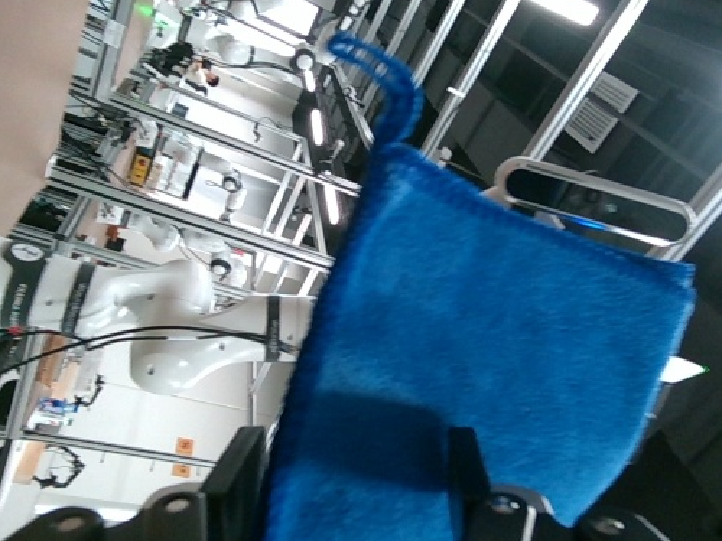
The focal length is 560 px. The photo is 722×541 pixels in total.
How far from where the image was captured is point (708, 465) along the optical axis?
220.9 centimetres

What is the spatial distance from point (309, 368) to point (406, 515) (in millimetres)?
51

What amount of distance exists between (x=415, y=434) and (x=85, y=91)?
2.138m

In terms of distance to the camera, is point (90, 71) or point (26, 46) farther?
point (90, 71)

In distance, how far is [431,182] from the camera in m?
0.148

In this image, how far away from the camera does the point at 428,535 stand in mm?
158

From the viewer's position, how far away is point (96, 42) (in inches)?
73.02

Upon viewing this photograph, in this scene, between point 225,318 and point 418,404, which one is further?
point 225,318

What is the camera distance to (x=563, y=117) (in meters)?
1.440

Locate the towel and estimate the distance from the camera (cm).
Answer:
(503,332), 15.8 cm

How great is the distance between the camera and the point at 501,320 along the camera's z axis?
15.8 centimetres

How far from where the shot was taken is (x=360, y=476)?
15.0cm

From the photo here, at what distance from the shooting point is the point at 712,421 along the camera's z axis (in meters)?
2.230

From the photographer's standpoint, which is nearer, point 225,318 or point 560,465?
point 560,465

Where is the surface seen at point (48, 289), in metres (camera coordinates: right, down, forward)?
(-0.442, 0.026, 0.814)

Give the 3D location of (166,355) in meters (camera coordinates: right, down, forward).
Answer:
(-0.280, 0.123, 0.824)

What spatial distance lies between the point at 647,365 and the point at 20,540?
167 millimetres

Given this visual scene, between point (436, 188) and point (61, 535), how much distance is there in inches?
4.42
